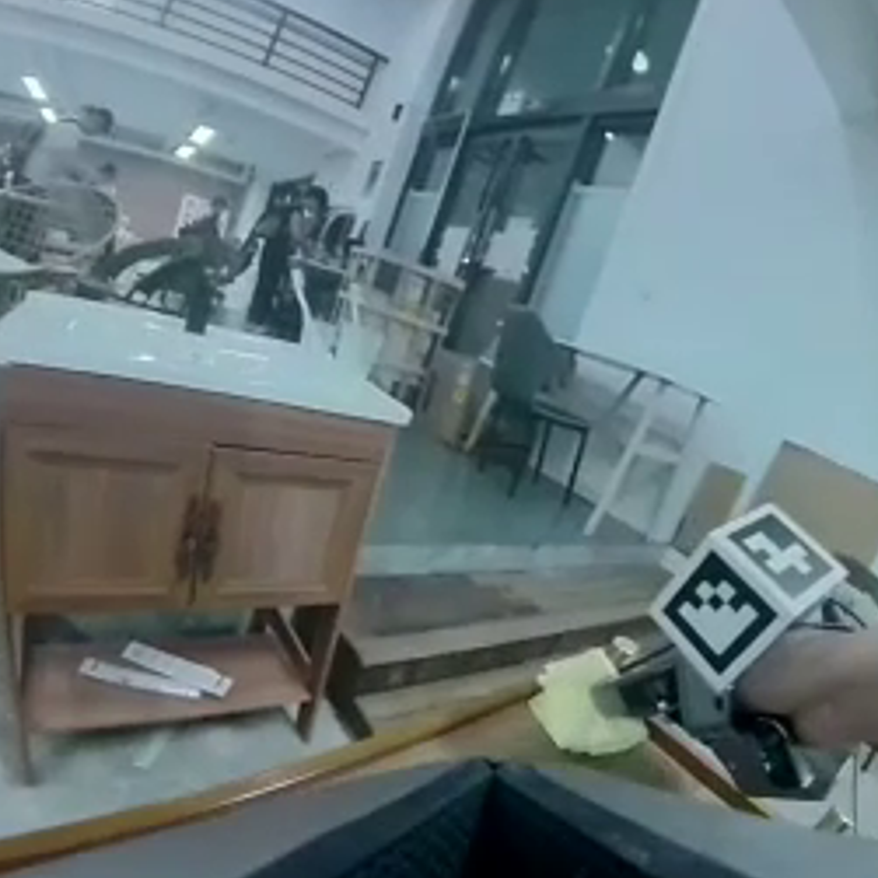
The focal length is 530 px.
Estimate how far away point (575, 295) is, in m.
3.507
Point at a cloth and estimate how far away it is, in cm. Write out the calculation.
Pixel: (578, 697)
Endpoints: (560, 658), (604, 757)
Apparent size = √((604 − 560)² + (757 − 658)²) = 108 px
Physical size ≈ 8.3 cm
Distance = focal length × physical size ÷ apparent size = 530 × 8.3 ÷ 108 = 40.7 cm
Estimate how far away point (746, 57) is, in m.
2.212
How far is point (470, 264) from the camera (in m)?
4.284
